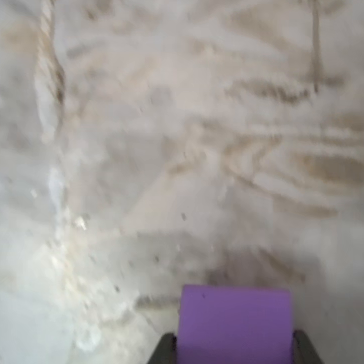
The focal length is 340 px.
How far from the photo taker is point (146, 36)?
0.398 feet

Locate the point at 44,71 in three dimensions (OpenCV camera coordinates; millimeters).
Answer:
(-47, -37, 126)

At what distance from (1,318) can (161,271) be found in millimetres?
54

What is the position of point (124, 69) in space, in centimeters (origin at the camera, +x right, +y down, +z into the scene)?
(-1.9, -3.8, 12.2)

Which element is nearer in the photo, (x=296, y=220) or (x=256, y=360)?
(x=256, y=360)

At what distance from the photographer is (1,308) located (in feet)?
0.412

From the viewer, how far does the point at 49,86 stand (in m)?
0.125

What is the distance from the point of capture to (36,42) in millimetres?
126

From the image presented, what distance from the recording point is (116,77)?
12.2 centimetres

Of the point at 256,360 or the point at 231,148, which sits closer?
the point at 256,360

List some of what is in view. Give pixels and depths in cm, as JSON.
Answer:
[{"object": "purple cube", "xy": [234, 359], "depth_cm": 8.4}]

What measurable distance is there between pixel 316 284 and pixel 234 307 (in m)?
0.040

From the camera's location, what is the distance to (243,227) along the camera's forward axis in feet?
0.378

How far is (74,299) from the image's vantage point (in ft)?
0.402

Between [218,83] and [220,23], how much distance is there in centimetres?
2.1

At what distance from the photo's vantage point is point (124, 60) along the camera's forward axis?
0.401 ft
